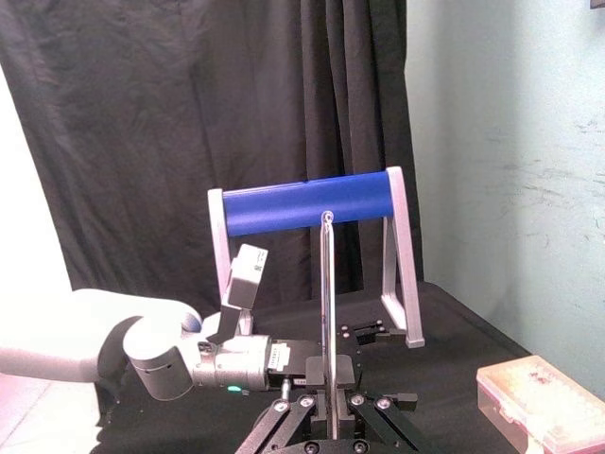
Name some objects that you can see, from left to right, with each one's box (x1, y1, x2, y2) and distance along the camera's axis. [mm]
1. black curtain: [0, 0, 422, 314], 1245 mm
2. clear plastic box: [476, 356, 605, 454], 375 mm

